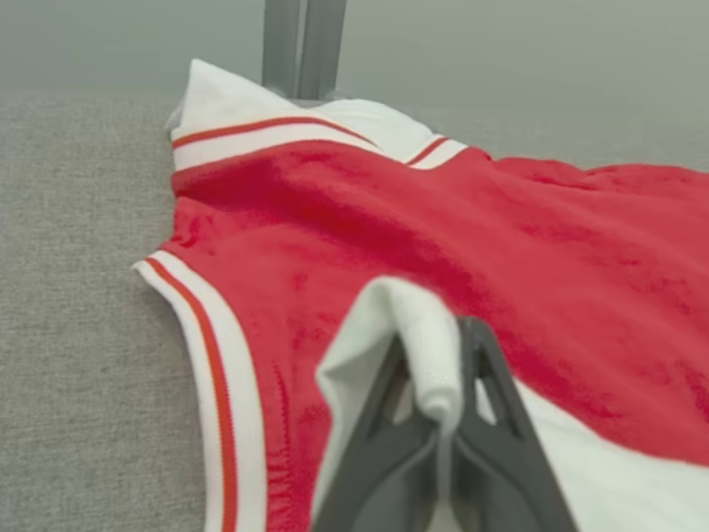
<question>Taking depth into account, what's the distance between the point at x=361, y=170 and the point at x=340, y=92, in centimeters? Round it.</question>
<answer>Roughly 48 centimeters.</answer>
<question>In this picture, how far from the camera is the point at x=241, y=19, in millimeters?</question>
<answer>Roughly 659 millimeters.</answer>
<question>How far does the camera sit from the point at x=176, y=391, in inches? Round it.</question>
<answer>Roughly 8 inches.</answer>
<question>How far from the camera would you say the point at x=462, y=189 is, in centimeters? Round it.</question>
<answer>Roughly 30 centimeters.</answer>
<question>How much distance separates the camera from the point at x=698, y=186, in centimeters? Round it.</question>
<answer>Roughly 35 centimeters.</answer>
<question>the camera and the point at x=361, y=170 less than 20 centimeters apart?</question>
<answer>No.</answer>
